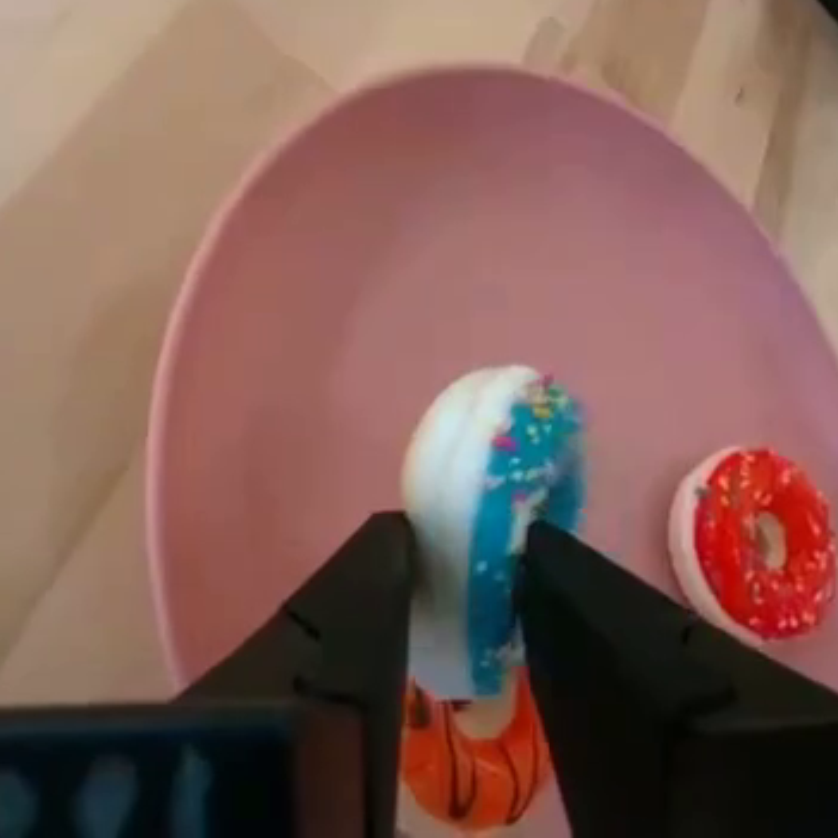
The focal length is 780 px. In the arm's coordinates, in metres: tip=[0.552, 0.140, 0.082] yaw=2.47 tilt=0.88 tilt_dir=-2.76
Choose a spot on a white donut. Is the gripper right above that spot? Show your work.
White donut: pixel (493, 509)
Spot straight below the gripper: (317, 600)
Offset right in the picture: about -0.004 m
Offset up in the picture: about 0.003 m
Picture right, in the arm's axes = (cos(yaw), sin(yaw)) = (cos(2.47), sin(2.47)) = (-0.783, 0.622)
Picture up, in the arm's axes = (-sin(yaw), cos(yaw)) = (-0.622, -0.783)
Move = offset right * picture right + offset up * picture up = -0.004 * (-0.783, 0.622) + 0.003 * (-0.622, -0.783) = (0.001, -0.005) m
Target = tip + move = (0.552, 0.140) + (0.001, -0.005) = (0.553, 0.135) m
Length of the move = sqrt(0.001^2 + (-0.005)^2) = 0.005 m
Lined up (within 0.02 m)? 0.005 < 0.02, so yes
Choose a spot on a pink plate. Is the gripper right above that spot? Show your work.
Pink plate: pixel (325, 337)
Spot straight below the gripper: (317, 600)
Offset right in the picture: about -0.007 m
Offset up in the picture: about 0.049 m
Picture right, in the arm's axes = (cos(yaw), sin(yaw)) = (cos(2.47), sin(2.47)) = (-0.783, 0.622)
Picture up, in the arm's axes = (-sin(yaw), cos(yaw)) = (-0.622, -0.783)
Move = offset right * picture right + offset up * picture up = -0.007 * (-0.783, 0.622) + 0.049 * (-0.622, -0.783) = (-0.025, -0.043) m
Target = tip + move = (0.552, 0.140) + (-0.025, -0.043) = (0.527, 0.097) m
Length of the move = sqrt((-0.025)^2 + (-0.043)^2) = 0.050 m
Lined up (within 0.02 m)? 0.050 >= 0.02, so no
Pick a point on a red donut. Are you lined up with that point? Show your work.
Red donut: pixel (758, 543)
Spot straight below the gripper: (317, 600)
Offset right in the picture: about 0.109 m
Offset up in the picture: about 0.019 m
Picture right, in the arm's axes = (cos(yaw), sin(yaw)) = (cos(2.47), sin(2.47)) = (-0.783, 0.622)
Picture up, in the arm's axes = (-sin(yaw), cos(yaw)) = (-0.622, -0.783)
Move = offset right * picture right + offset up * picture up = 0.109 * (-0.783, 0.622) + 0.019 * (-0.622, -0.783) = (-0.097, 0.053) m
Target = tip + move = (0.552, 0.140) + (-0.097, 0.053) = (0.455, 0.193) m
Length of the move = sqrt((-0.097)^2 + 0.053^2) = 0.111 m
Lined up (within 0.02 m)? 0.111 >= 0.02, so no
